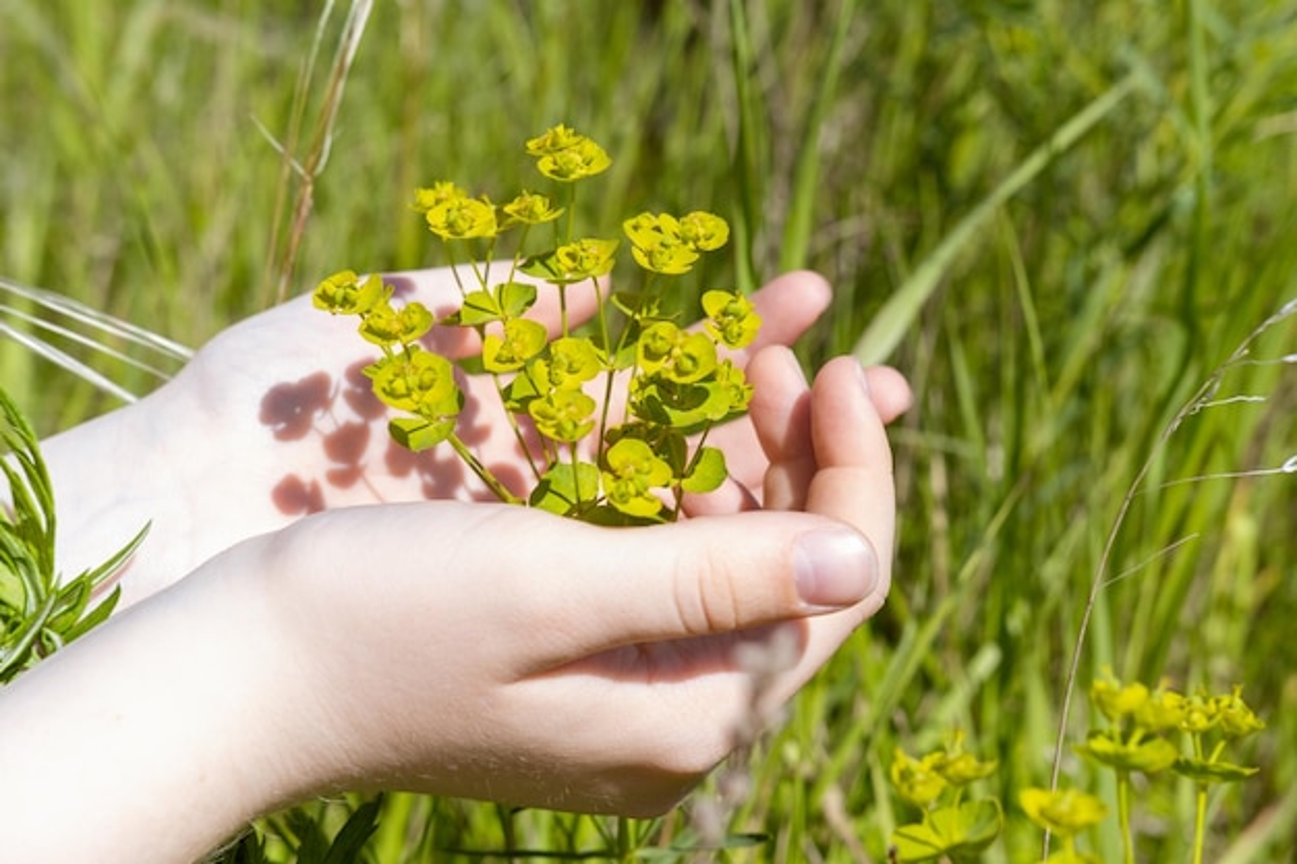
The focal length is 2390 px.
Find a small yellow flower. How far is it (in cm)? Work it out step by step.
Pixel: (415, 384)
Edge pixels: (365, 369), (456, 394)
Span in the image = √((456 − 365)² + (394 − 369)²) = 94 px
Physical span ≈ 1.6 cm
Depth = focal length × physical span / span in the image = 2390 × 1.6 / 94 = 40.7 cm
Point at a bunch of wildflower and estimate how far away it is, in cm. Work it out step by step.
Pixel: (566, 361)
Edge pixels: (338, 274), (724, 456)
Span in the image = √((724 − 338)² + (456 − 274)²) = 427 px
Physical span ≈ 7.3 cm
Depth = focal length × physical span / span in the image = 2390 × 7.3 / 427 = 40.9 cm
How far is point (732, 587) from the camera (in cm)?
37.6
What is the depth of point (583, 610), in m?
0.379
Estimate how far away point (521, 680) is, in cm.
39.1
